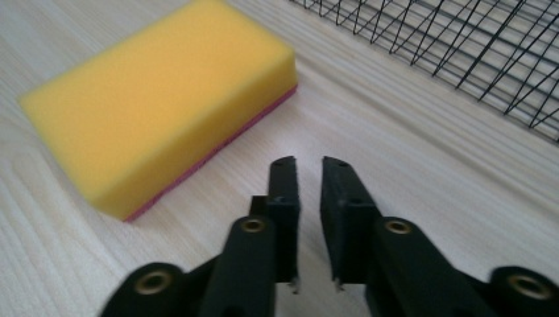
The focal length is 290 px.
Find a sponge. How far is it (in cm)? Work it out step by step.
Pixel: (158, 105)
Endpoints: (63, 167), (264, 29)
Apparent size = sqrt((264 - 63)^2 + (167 - 29)^2) = 244 px
Actual size ≈ 10.6 cm
Depth = focal length * actual size / apparent size = 290 * 10.6 / 244 = 12.6 cm
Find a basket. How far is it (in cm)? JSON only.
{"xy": [460, 53], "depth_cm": 16.5}
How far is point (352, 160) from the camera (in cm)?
13.9
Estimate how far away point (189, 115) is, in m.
0.119
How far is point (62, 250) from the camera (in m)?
0.126
